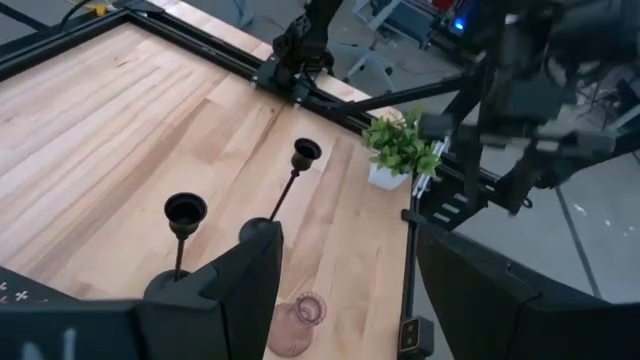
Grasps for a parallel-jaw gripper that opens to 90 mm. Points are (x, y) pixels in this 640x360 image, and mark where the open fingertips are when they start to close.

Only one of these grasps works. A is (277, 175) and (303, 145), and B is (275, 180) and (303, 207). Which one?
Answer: A

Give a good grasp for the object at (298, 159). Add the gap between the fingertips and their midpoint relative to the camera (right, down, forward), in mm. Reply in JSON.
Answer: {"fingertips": [[279, 155], [320, 175]], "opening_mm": 53, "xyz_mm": [-26, -21, 382]}

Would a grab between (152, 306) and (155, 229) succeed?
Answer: No

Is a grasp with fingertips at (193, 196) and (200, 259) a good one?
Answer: Yes

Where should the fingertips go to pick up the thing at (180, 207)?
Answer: [[150, 224], [216, 228]]

